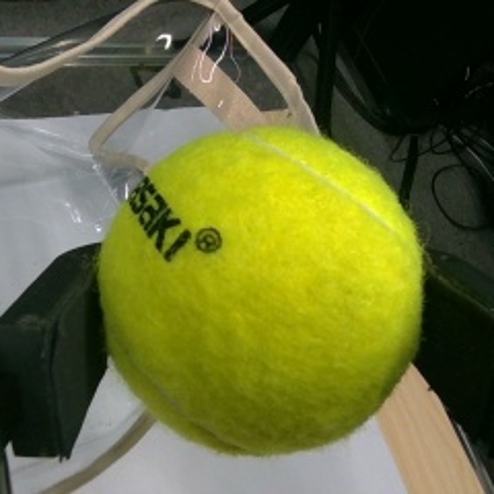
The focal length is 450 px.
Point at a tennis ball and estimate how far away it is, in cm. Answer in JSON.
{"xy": [258, 268], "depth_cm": 6.9}
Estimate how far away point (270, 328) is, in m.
0.068
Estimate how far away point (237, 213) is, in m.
0.072
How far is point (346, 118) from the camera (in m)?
1.523
